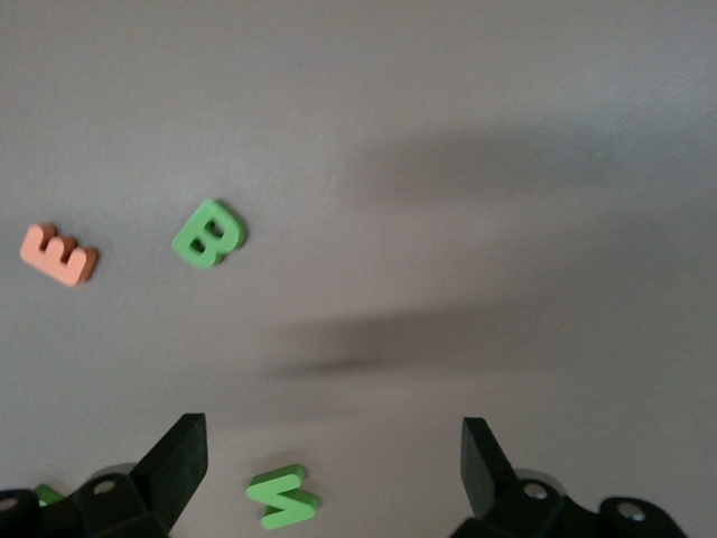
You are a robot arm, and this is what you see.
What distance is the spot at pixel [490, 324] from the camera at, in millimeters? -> 217
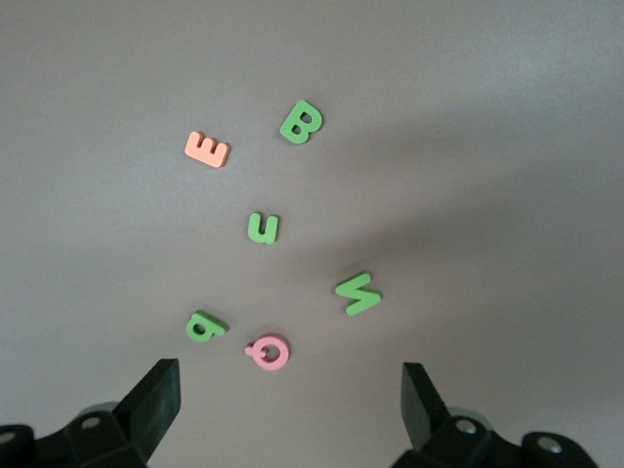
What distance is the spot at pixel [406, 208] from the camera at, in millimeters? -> 313
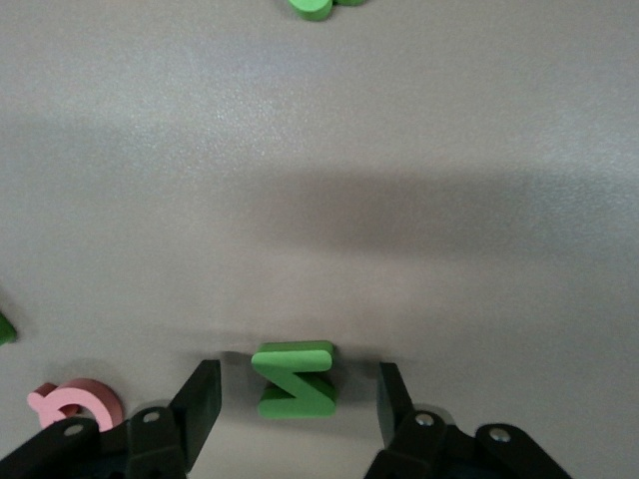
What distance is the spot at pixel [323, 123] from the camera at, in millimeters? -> 139
